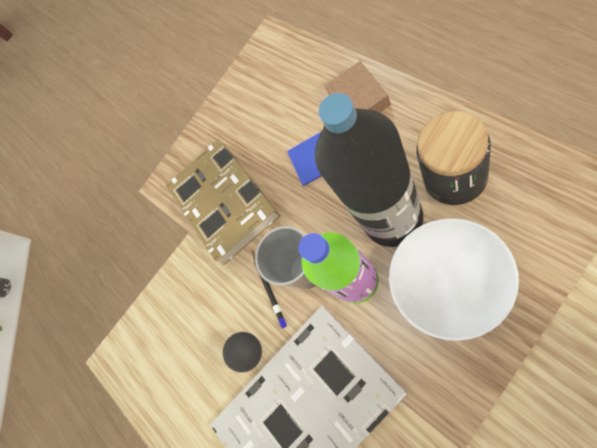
The camera sees the pencil at (272, 299) at a depth of 688 mm.
The pencil at (272, 299) and the ball at (242, 352) are 91 mm apart.
The scene depth at the ball at (242, 352) is 635 mm.
The camera sees the jar at (454, 157) at a depth of 544 mm.
A straight line from pixel (63, 22) to pixel (582, 28) would be 2364 mm long.
Taking depth into account, the jar at (454, 157) and the box at (360, 88) are 235 mm apart.
